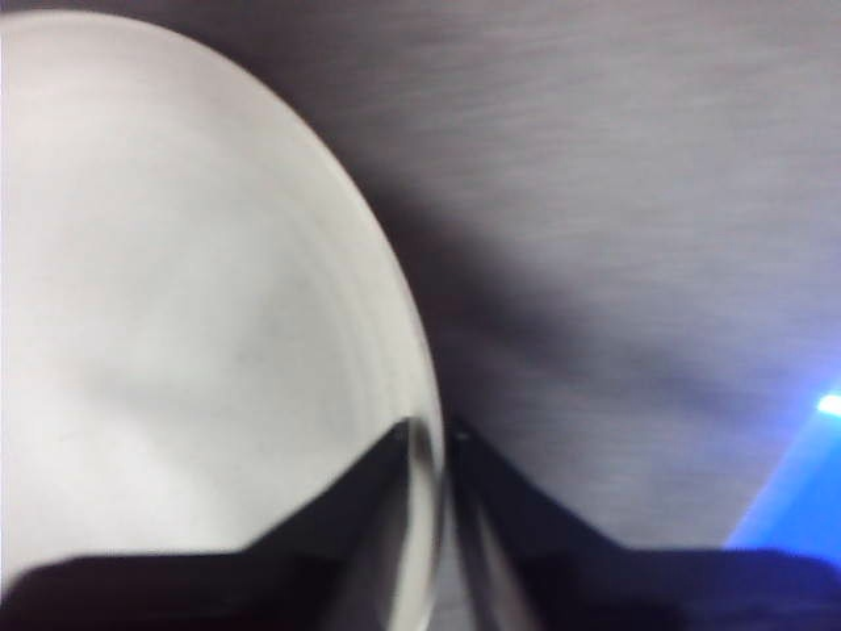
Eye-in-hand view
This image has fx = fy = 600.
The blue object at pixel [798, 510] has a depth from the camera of 14.4 cm.
